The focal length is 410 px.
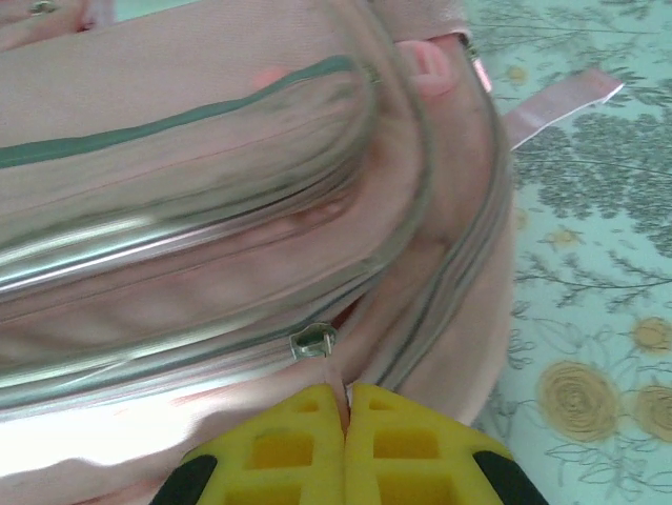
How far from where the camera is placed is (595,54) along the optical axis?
0.29 m

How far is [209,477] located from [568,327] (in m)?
0.22

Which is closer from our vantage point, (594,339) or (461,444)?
(461,444)

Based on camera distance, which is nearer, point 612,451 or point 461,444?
point 461,444

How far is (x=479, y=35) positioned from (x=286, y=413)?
0.33 meters

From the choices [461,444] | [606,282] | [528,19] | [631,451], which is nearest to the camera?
[461,444]

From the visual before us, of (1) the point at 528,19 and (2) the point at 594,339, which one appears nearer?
(2) the point at 594,339

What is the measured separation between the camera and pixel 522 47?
0.989ft

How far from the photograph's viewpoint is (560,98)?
0.28 metres

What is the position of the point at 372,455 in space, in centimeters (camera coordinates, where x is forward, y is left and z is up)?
(6.5, -0.6, -3.2)

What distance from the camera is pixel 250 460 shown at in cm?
6.5

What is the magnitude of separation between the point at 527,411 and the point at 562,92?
0.706ft

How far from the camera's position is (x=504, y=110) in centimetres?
28.1

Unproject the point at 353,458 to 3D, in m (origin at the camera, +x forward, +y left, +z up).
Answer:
(0.063, -0.003, -0.032)

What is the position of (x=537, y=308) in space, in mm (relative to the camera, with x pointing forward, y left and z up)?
(226, -112, -31)

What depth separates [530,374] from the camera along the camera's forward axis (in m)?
0.21

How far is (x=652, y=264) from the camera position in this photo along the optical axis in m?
0.23

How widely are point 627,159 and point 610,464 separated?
18.0 centimetres

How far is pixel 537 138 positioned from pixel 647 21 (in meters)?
0.14

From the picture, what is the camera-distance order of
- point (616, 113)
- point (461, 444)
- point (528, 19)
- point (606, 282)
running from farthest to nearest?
point (528, 19) → point (616, 113) → point (606, 282) → point (461, 444)

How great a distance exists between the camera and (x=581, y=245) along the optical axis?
23.7 cm

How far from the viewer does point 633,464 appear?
192 millimetres

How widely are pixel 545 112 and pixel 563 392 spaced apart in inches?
7.22
